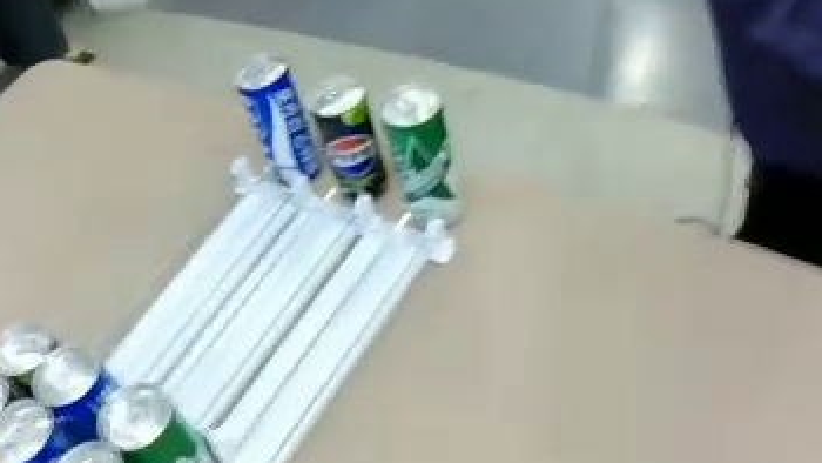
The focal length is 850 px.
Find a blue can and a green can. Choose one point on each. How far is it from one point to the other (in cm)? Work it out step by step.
Blue can: at (71, 384), depth: about 57.7 cm
Green can: at (412, 113), depth: about 67.1 cm
Offset in the image plane: about 32.1 cm
Depth offset = 67.1 - 57.7 = 9.4 cm
Straight-line distance = sqrt(offset in the image plane^2 + depth offset^2) = sqrt(32.1^2 + 9.4^2) = 33.4 cm
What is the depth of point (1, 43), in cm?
251.8
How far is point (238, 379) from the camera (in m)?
0.714
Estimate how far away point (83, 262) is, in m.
0.863
